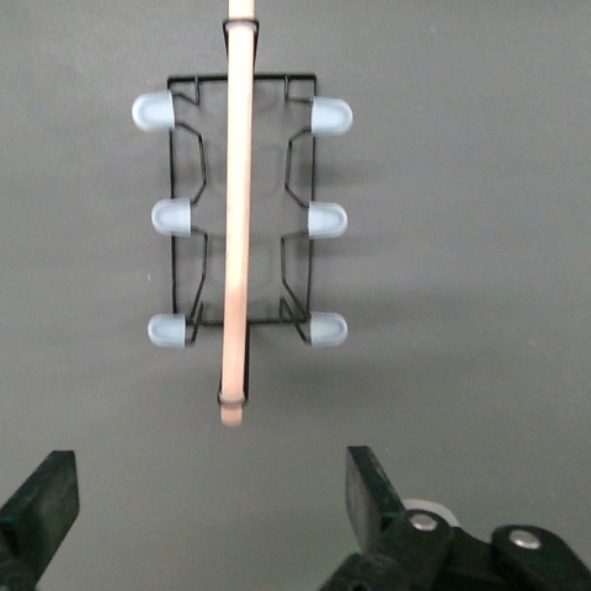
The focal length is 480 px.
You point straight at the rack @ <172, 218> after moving 1.3 in to the left and 4.0 in up.
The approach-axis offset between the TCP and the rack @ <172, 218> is 5.6 in.
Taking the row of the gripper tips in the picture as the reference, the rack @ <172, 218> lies above it.
